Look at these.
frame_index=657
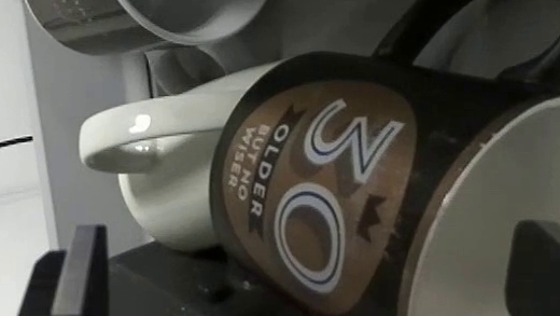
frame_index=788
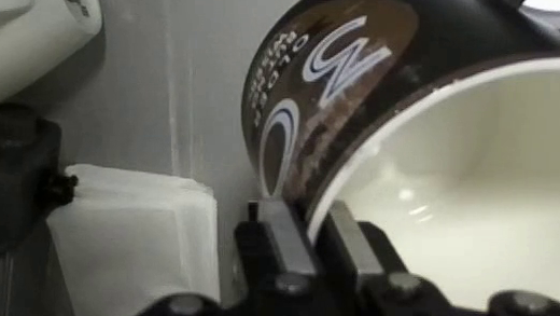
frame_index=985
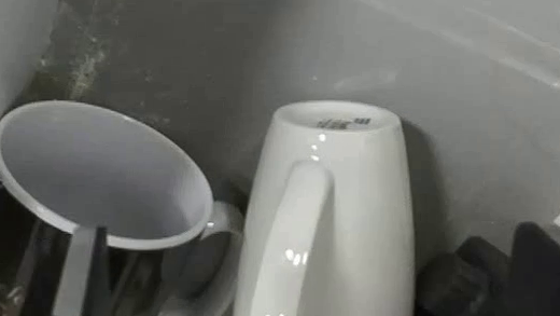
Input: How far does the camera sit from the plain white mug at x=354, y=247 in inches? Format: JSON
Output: {"answer_in": 10.6}
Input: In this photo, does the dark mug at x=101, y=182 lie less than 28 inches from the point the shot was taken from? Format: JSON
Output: {"answer": true}
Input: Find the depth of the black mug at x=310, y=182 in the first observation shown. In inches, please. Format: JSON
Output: {"answer_in": 8.2}
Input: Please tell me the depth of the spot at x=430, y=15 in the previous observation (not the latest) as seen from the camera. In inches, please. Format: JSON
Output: {"answer_in": 6.8}
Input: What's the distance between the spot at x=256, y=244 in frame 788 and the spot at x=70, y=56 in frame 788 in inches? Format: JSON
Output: {"answer_in": 11.2}
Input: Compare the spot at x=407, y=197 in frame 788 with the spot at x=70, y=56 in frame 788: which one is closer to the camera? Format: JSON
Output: {"answer": "spot at x=407, y=197 in frame 788"}
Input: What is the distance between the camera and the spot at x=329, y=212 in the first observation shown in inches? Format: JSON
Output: {"answer_in": 8.0}
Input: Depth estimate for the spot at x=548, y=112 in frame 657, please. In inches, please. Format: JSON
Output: {"answer_in": 7.7}
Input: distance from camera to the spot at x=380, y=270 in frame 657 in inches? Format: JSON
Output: {"answer_in": 7.4}
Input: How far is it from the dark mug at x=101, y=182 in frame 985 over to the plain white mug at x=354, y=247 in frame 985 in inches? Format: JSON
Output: {"answer_in": 4.1}
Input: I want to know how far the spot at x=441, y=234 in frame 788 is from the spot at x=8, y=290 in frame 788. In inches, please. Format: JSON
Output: {"answer_in": 10.6}
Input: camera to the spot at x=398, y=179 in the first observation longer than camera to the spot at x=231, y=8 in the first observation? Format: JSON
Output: {"answer": false}
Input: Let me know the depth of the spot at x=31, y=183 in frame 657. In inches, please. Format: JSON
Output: {"answer_in": 40.6}
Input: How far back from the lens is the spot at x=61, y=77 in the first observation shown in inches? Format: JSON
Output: {"answer_in": 16.6}
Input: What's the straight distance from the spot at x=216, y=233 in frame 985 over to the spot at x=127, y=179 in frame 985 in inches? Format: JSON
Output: {"answer_in": 1.7}
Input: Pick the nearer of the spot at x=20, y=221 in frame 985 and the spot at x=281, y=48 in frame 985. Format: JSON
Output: {"answer": "spot at x=20, y=221 in frame 985"}
